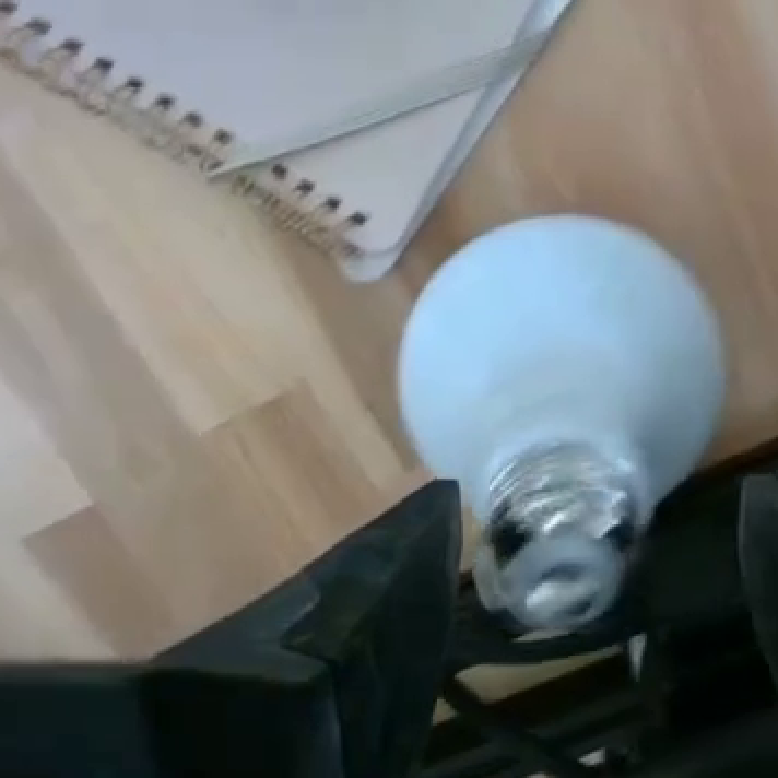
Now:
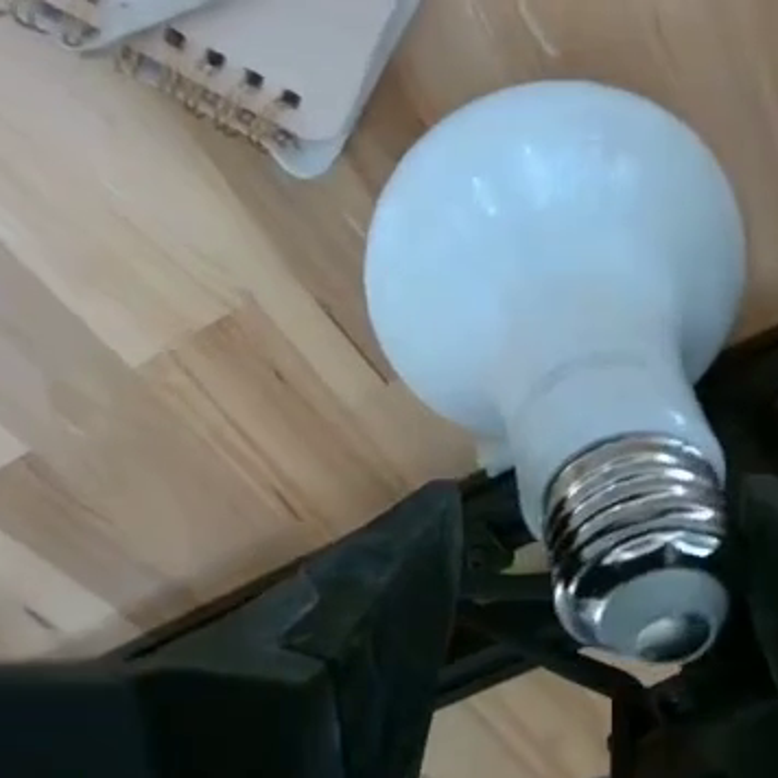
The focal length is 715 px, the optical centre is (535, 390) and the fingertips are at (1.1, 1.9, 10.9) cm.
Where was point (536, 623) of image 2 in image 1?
[532, 719]
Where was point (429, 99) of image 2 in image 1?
[468, 224]
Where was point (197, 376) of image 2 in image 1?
[248, 449]
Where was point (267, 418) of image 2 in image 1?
[301, 494]
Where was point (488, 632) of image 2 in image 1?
[481, 725]
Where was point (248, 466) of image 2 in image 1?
[277, 537]
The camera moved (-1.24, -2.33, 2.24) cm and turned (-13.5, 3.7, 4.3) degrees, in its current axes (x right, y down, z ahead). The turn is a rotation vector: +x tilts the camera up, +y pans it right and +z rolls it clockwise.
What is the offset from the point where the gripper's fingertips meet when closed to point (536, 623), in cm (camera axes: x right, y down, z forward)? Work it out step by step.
In image 1: (532, 719)
Lens distortion: small
With the camera's turn undone = (532, 719) rotated by (13.5, -3.7, -4.3) degrees = (504, 533)
Shift in y = 533 − 623 = -90 px
Pixels from centre = 533 − 390 = 143 px
Depth = (focal length × move down − pixels from centre × move ahead) ÷ shift = (715 × (-2.33) − 143 × 2.24) ÷ (-90) = (-1665.95 − 320.32) ÷ (-90) = -1986.27 ÷ (-90) = 22.1 cm
Right of the camera = (x − centre x) × depth ÷ focal length = (536 − 535) × 22.1 ÷ 715 = 0.0 cm
Down from the camera = (y − centre y) × depth ÷ focal length = (623 − 390) × 22.1 ÷ 715 = 7.2 cm
Offset = (right, down, depth) − fingertips = (0.0, 7.2, 22.1) − (1.1, 1.9, 10.9) = (-1.1, 5.3, 11.2) cm
If I closed now, would that point be between the fingertips? no
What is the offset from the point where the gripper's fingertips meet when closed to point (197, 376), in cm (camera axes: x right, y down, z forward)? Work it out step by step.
In image 1: (248, 449)
Lens distortion: small
With the camera's turn undone = (248, 449) rotated by (13.5, -3.7, -4.3) degrees = (190, 303)
Shift in y = 303 − 376 = -73 px
Pixels from centre = 303 − 390 = -87 px
Depth = (focal length × move down − pixels from centre × move ahead) ÷ shift = (715 × (-2.33) − (-87) × 2.24) ÷ (-73) = (-1665.95 − (-194.88)) ÷ (-73) = -1471.07 ÷ (-73) = 20.2 cm
Right of the camera = (x − centre x) × depth ÷ focal length = (197 − 535) × 20.2 ÷ 715 = -9.5 cm
Down from the camera = (y − centre y) × depth ÷ focal length = (376 − 390) × 20.2 ÷ 715 = -0.4 cm
Offset = (right, down, depth) − fingertips = (-9.5, -0.4, 20.2) − (1.1, 1.9, 10.9) = (-10.6, -2.3, 9.3) cm
If I closed now, would that point be between the fingertips? no
